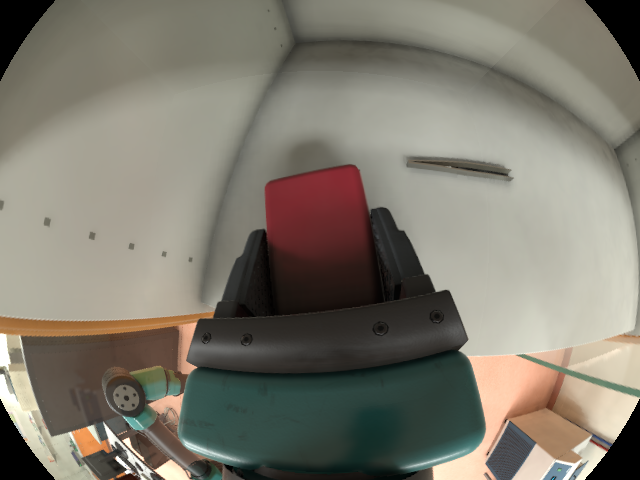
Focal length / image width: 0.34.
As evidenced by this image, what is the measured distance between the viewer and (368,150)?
18.6 centimetres

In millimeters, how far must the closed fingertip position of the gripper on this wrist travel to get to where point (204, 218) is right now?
119

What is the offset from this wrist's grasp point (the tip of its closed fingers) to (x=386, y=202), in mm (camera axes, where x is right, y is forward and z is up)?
(54, 42, 33)

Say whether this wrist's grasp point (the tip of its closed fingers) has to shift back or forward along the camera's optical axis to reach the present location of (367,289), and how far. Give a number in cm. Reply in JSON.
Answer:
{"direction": "back", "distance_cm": 2.9}

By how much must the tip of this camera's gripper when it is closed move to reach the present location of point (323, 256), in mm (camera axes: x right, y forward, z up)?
(0, -22, -7)

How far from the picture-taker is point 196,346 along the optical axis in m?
0.06

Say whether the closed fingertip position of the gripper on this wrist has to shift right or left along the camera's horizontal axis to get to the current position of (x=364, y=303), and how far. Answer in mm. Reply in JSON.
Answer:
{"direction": "right", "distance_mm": 20}

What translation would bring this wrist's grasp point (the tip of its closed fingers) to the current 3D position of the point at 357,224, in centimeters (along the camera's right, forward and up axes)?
(1.8, -2.2, 1.0)

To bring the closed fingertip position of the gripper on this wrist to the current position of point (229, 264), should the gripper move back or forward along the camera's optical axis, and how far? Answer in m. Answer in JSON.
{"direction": "forward", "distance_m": 0.054}

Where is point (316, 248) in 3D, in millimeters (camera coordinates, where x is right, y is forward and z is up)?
(-2, 110, -4)

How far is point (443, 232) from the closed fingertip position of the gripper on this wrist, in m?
0.11

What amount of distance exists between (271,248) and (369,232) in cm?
5.3

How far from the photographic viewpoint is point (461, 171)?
0.16 metres

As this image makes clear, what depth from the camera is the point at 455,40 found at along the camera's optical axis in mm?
175

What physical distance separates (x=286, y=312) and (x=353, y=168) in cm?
8.7

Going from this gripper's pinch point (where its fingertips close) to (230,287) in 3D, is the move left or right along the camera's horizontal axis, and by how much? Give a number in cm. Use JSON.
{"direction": "left", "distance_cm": 4.3}

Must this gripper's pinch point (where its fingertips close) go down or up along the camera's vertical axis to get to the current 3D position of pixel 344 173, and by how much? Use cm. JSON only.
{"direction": "up", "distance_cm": 3.9}

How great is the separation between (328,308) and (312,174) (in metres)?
0.07

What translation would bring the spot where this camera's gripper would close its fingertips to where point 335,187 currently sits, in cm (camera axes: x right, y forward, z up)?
(0.7, -1.6, 3.0)

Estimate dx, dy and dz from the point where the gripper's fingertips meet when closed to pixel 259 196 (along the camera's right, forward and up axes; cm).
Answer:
(-5.8, 6.3, 4.2)
